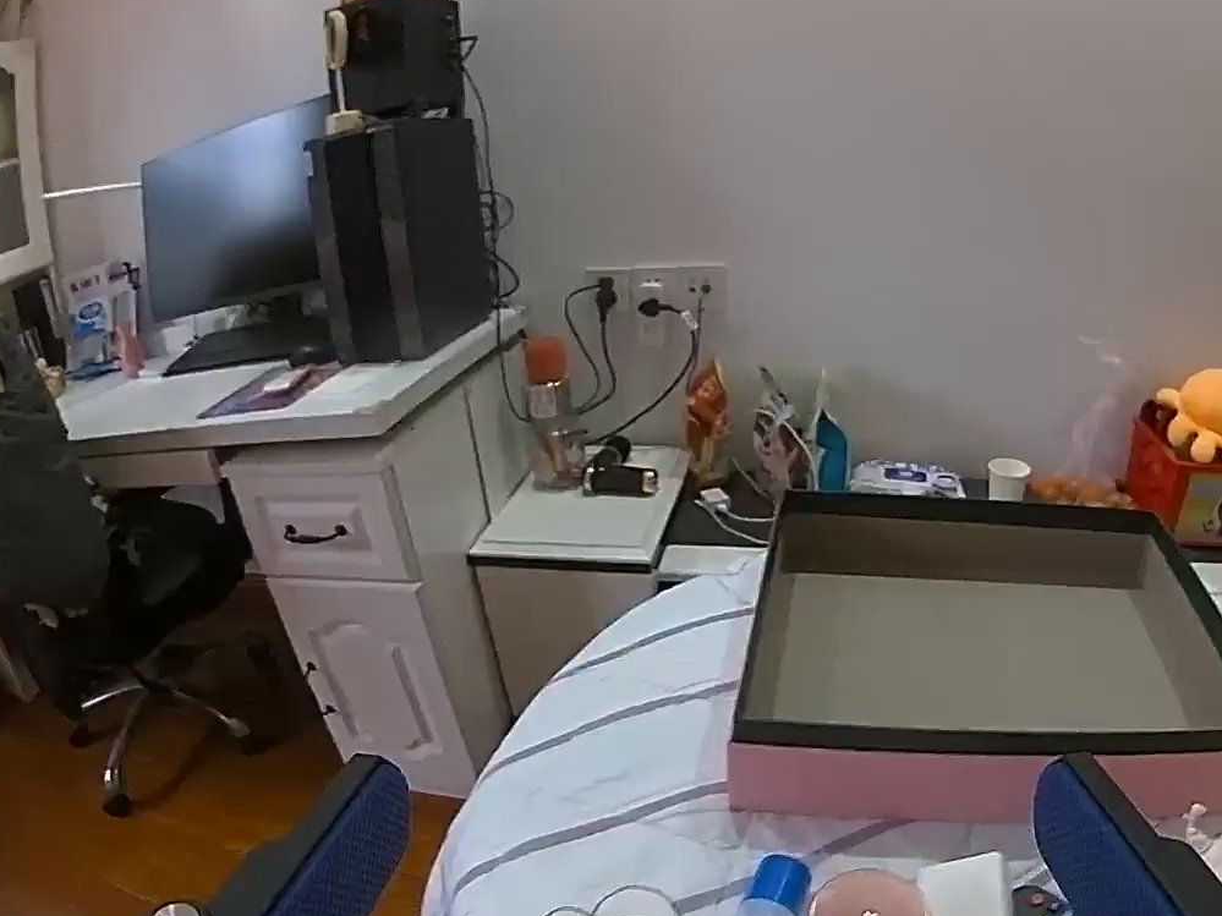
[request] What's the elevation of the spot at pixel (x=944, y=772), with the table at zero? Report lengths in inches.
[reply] 1.3
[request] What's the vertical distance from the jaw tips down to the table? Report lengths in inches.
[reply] 7.6
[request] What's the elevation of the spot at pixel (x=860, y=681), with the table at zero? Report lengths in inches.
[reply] 0.0
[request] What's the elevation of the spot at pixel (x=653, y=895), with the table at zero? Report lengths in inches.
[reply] 0.0
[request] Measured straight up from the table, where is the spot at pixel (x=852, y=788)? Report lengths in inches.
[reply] 0.7
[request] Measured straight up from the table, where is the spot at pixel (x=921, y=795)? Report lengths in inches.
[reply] 0.6
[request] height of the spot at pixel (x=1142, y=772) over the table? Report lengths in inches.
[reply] 1.3
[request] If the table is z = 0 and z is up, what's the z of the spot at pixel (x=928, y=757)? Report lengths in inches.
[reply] 1.6
